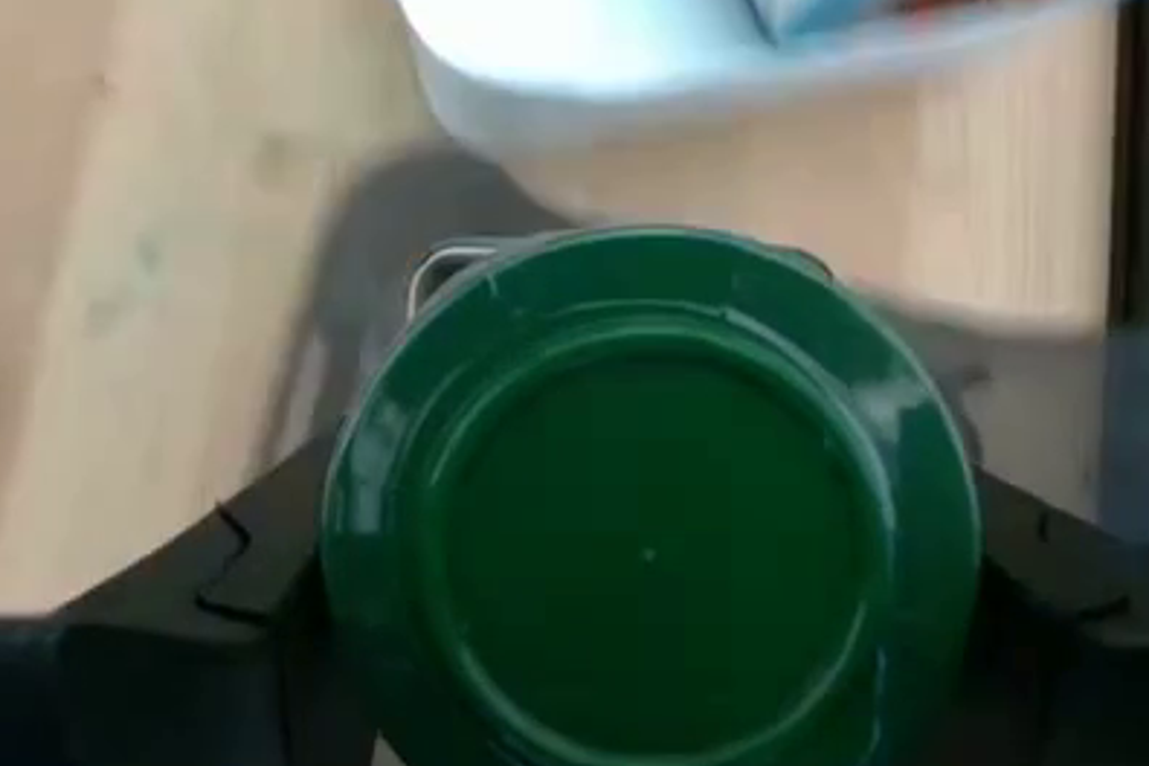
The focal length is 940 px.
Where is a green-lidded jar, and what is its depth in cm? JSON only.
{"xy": [657, 538], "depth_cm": 6.2}
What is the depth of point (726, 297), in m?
0.067
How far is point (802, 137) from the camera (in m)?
0.277
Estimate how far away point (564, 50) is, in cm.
27.4
